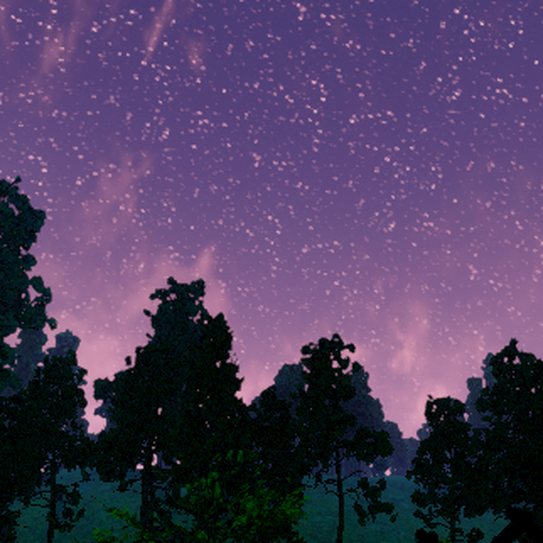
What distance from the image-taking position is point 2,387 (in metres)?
70.4

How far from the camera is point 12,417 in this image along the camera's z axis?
171 ft

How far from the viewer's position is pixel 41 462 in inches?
2117

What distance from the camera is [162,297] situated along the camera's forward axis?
74905mm

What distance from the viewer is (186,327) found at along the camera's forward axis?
69198mm

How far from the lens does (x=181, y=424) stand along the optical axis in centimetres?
5262

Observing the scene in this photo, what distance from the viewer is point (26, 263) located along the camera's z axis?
7907 centimetres

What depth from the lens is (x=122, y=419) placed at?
54505 mm
